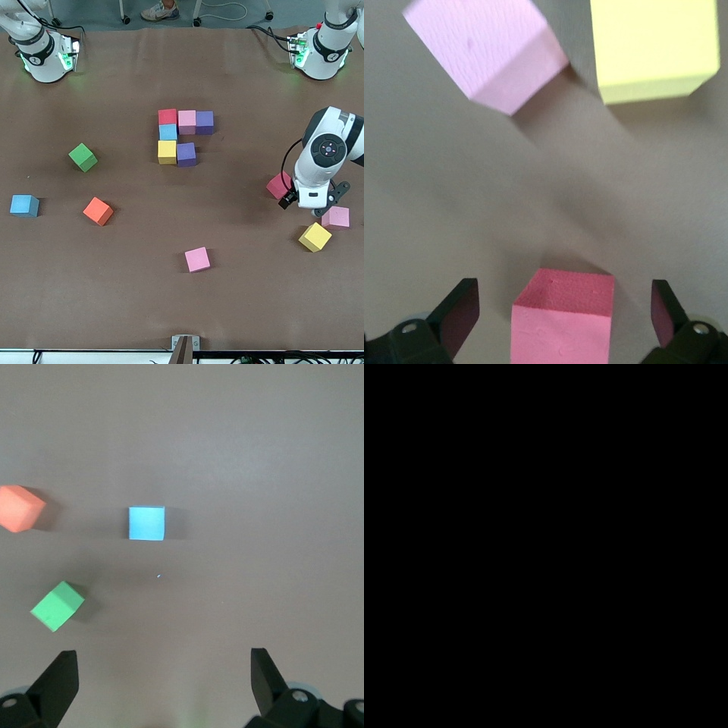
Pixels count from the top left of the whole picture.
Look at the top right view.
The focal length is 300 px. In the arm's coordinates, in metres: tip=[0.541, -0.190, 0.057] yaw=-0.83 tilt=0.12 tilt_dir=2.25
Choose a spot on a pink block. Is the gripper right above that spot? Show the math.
Pink block: pixel (485, 50)
Spot straight below the gripper: (579, 258)
Error right in the picture ≈ -0.039 m
Error up in the picture ≈ 0.136 m
Picture right, in the arm's axes = (cos(yaw), sin(yaw)) = (cos(-0.83), sin(-0.83)) = (0.675, -0.738)
Picture up, in the arm's axes = (-sin(yaw), cos(yaw)) = (0.738, 0.675)
Move = error right * picture right + error up * picture up = -0.039 * (0.675, -0.738) + 0.136 * (0.738, 0.675) = (0.074, 0.121) m
Goal = tip + move = (0.541, -0.190) + (0.074, 0.121) = (0.615, -0.069) m
Length of the move = sqrt(0.074^2 + 0.121^2) = 0.142 m
Lined up (within 0.02 m)? 0.142 >= 0.02, so no
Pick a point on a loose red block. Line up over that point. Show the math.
Loose red block: pixel (562, 323)
Spot straight below the gripper: (579, 258)
Error right in the picture ≈ -0.002 m
Error up in the picture ≈ -0.018 m
Picture right, in the arm's axes = (cos(yaw), sin(yaw)) = (cos(-0.83), sin(-0.83)) = (0.675, -0.738)
Picture up, in the arm's axes = (-sin(yaw), cos(yaw)) = (0.738, 0.675)
Move = error right * picture right + error up * picture up = -0.002 * (0.675, -0.738) + (-0.018) * (0.738, 0.675) = (-0.015, -0.011) m
Goal = tip + move = (0.541, -0.190) + (-0.015, -0.011) = (0.526, -0.201) m
Length of the move = sqrt((-0.015)^2 + (-0.011)^2) = 0.019 m
Lined up before moving (within 0.02 m)? 0.019 < 0.02, so yes
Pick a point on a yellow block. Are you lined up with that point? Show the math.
Yellow block: pixel (653, 45)
Spot straight below the gripper: (579, 258)
Error right in the picture ≈ 0.049 m
Error up in the picture ≈ 0.131 m
Picture right, in the arm's axes = (cos(yaw), sin(yaw)) = (cos(-0.83), sin(-0.83)) = (0.675, -0.738)
Picture up, in the arm's axes = (-sin(yaw), cos(yaw)) = (0.738, 0.675)
Move = error right * picture right + error up * picture up = 0.049 * (0.675, -0.738) + 0.131 * (0.738, 0.675) = (0.130, 0.052) m
Goal = tip + move = (0.541, -0.190) + (0.130, 0.052) = (0.671, -0.138) m
Length of the move = sqrt(0.130^2 + 0.052^2) = 0.140 m
Lined up (within 0.02 m)? 0.140 >= 0.02, so no
